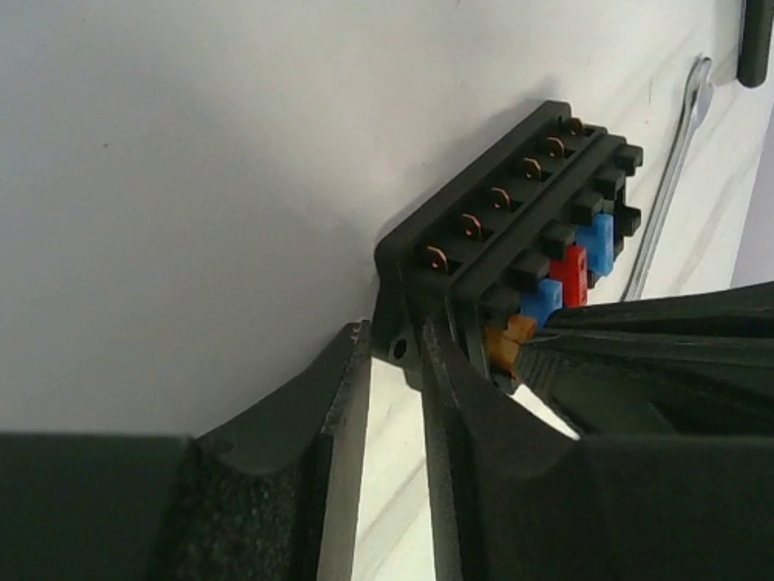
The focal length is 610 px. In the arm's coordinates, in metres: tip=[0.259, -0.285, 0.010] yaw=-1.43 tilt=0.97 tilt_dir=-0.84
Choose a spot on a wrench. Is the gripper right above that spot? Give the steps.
Wrench: pixel (697, 95)
Spot straight below the gripper: (368, 328)
Gap right in the image ≈ 0.263 m
Gap up in the image ≈ 0.028 m
Image right, in the arm's axes = (cos(yaw), sin(yaw)) = (cos(-1.43), sin(-1.43)) = (0.140, -0.990)
Image up, in the arm's axes = (-sin(yaw), cos(yaw)) = (0.990, 0.140)
Move = gap right · image right + gap up · image up = 0.263 · (0.140, -0.990) + 0.028 · (0.990, 0.140) = (0.065, -0.256) m
Target = tip + move = (0.259, -0.285) + (0.065, -0.256) = (0.324, -0.541) m
Distance to move = √(0.065² + (-0.256)²) = 0.264 m
Lined up (within 0.02 m)? 0.264 ≥ 0.02, so no
